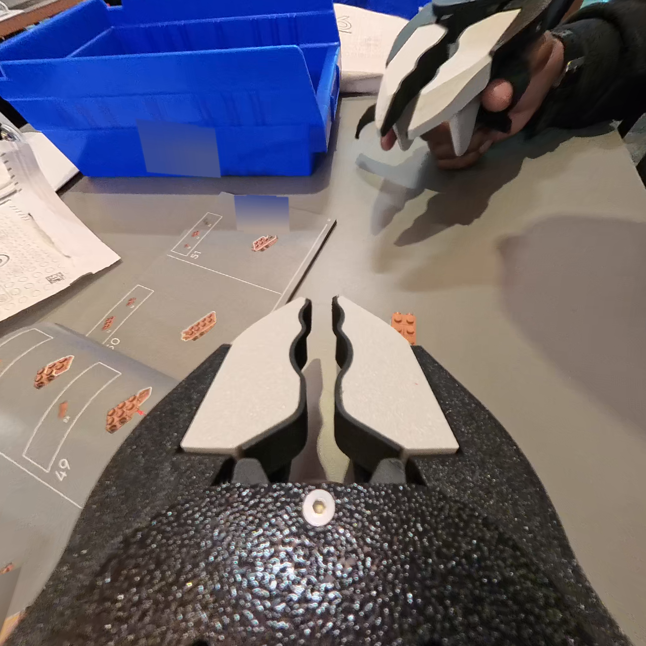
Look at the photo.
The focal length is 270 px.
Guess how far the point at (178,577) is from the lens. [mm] 41 mm
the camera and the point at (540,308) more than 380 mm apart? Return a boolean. false
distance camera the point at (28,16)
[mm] 1112 mm
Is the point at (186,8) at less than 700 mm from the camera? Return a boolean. true
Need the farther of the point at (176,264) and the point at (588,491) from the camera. the point at (176,264)
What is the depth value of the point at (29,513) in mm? 130 mm
